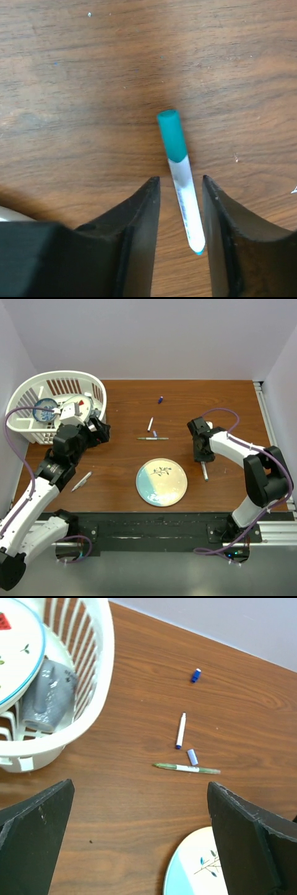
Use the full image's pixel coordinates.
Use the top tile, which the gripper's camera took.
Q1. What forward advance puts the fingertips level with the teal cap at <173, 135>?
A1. 18 millimetres

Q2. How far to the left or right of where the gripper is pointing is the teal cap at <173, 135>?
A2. left by 4 millimetres

